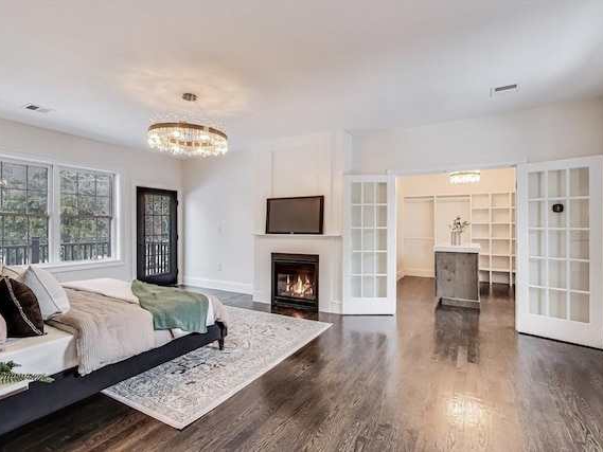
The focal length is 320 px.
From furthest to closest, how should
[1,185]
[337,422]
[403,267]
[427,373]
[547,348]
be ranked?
[403,267] > [1,185] > [547,348] > [427,373] > [337,422]

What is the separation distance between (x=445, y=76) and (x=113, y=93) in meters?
3.55

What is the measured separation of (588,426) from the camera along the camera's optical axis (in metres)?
1.99

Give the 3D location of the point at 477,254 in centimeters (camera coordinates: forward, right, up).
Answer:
(486, 276, -45)

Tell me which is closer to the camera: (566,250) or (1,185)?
(566,250)

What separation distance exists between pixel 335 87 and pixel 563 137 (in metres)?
2.81

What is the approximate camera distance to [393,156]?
15.6 ft

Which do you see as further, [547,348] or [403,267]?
[403,267]

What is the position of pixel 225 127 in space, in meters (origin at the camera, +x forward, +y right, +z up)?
(4.72, -1.13, 1.46)

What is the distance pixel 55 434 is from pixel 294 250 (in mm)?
3571

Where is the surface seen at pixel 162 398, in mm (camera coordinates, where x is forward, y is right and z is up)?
(2362, -1023, -1277)

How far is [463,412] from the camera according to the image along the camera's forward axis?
7.08 feet

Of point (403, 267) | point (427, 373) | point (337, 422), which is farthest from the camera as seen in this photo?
point (403, 267)

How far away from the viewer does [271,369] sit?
284 centimetres

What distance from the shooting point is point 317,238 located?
16.3ft

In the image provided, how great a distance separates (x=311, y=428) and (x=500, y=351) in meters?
2.30

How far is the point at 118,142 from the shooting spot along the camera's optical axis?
18.7 feet

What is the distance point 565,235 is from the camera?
3508 mm

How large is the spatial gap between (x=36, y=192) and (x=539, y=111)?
720 cm

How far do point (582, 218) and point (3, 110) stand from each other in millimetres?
7156

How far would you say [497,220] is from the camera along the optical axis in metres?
6.91

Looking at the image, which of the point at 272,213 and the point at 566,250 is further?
the point at 272,213

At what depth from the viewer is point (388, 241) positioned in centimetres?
470
